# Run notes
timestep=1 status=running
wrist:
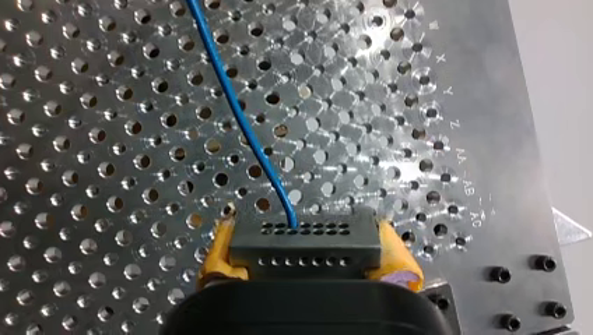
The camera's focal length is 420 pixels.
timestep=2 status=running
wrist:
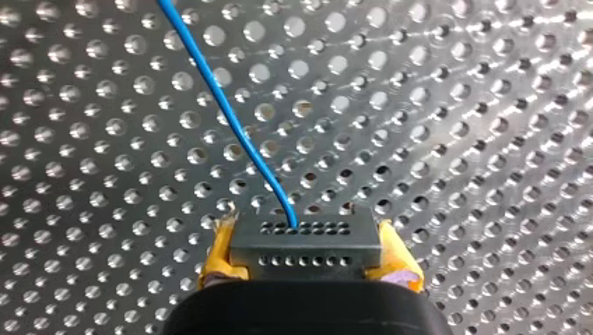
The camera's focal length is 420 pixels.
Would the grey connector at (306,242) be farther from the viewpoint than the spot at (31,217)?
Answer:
no
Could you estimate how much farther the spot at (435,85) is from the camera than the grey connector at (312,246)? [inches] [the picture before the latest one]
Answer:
Just about 5.6 inches.
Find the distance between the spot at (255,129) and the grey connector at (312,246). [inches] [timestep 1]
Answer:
Around 5.7 inches.
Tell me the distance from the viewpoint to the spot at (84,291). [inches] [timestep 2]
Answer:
I'd say 10.3 inches.
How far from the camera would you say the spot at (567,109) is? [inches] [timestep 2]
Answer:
Around 8.5 inches.
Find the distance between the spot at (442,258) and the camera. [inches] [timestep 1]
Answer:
Somewhere near 10.0 inches.
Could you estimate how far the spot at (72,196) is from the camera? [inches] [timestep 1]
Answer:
About 9.3 inches from the camera.
